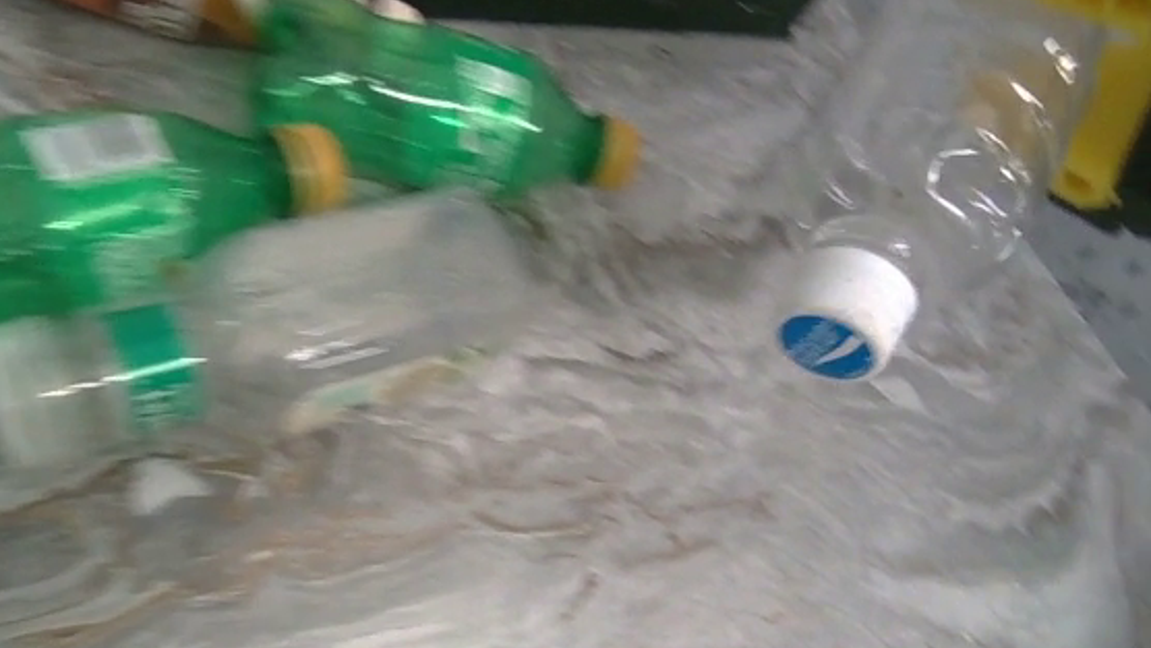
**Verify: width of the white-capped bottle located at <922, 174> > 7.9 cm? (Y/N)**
N.

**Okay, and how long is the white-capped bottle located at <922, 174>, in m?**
0.111

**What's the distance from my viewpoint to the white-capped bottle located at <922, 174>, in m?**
0.199

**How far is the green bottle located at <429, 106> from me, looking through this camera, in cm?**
30.0

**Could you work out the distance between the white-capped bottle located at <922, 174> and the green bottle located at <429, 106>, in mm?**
176

